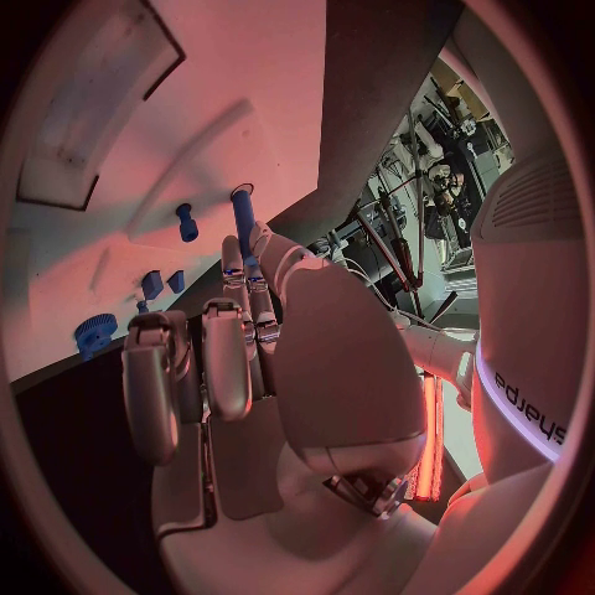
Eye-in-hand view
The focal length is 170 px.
From where the camera is, is the blue peg @ (243, 222) the more distant one compared to pixel (367, 249)? No
What's the camera's distance to pixel (335, 247)? 122.7 cm
From this vantage point, how far off is pixel (288, 213)? 25.2 cm
What depth would a depth sensor at the camera report for pixel (319, 176)? 19.7 cm
Range to pixel (306, 109)? 9.2 cm
